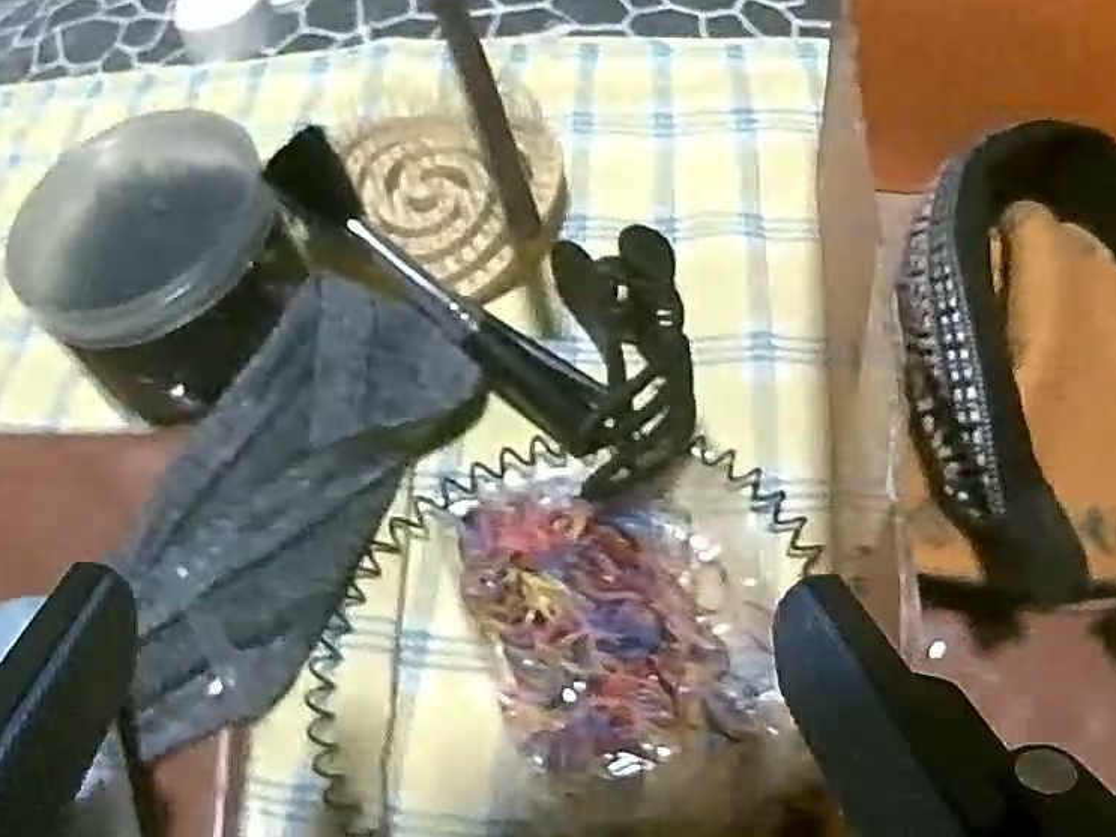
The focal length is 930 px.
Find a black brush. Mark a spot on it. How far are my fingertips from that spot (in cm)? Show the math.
Where the fingertips would meet: at (465, 577), depth ≈ 12.9 cm
Black brush: at (307, 175), depth ≈ 25.0 cm
Ahead = object depth - fingertip depth = 25.0 - 12.9 = 12.1 cm
Right of the fingertips ≈ -4.2 cm
Down from the fingertips ≈ -7.7 cm
Straight-line distance = sqrt(ahead^2 + right^2 + down^2) = sqrt(12.1^2 + (-4.2)^2 + (-7.7)^2) = 14.9 cm
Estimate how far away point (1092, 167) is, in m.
0.222
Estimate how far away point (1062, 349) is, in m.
0.188
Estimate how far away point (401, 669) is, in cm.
21.9
